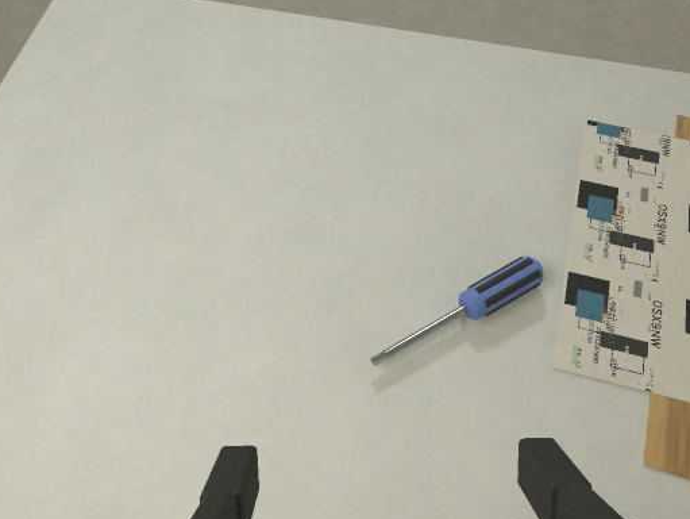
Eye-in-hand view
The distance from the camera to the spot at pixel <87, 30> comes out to 51 centimeters.
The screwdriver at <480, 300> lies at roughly 37 centimeters from the camera.
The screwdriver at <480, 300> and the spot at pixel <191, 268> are 20 centimeters apart.
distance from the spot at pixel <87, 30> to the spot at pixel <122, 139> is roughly 13 centimeters
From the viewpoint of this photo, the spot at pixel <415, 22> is 165 centimeters away.
